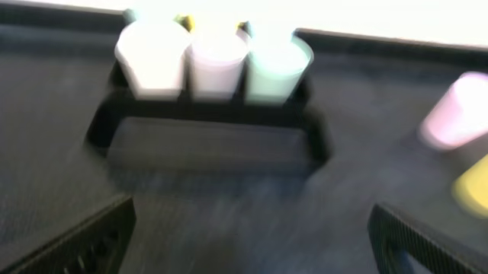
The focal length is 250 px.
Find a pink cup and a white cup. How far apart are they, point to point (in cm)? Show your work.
Pink cup: at (454, 124), depth ≈ 37.2 cm
White cup: at (153, 43), depth ≈ 31.9 cm
Offset across the image ≈ 45.1 cm
Depth offset = 37.2 - 31.9 = 5.3 cm
Distance = √(offset across the image² + depth offset²) = √(45.1² + 5.3²) = 45.4 cm
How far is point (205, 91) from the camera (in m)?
0.345
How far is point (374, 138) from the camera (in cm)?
39.6
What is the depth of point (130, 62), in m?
0.290
